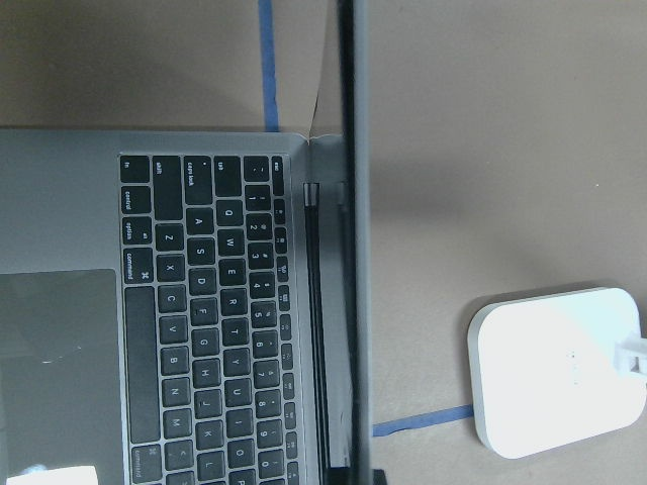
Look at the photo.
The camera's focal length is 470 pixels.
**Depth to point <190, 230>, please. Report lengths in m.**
about 0.299 metres

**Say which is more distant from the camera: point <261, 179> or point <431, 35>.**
point <431, 35>

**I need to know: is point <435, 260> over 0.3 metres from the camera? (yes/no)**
yes

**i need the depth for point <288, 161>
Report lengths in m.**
about 0.322 metres

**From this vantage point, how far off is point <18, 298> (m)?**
about 0.271 metres

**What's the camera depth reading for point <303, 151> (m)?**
about 0.326 metres

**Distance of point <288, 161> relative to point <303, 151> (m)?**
about 0.014 metres

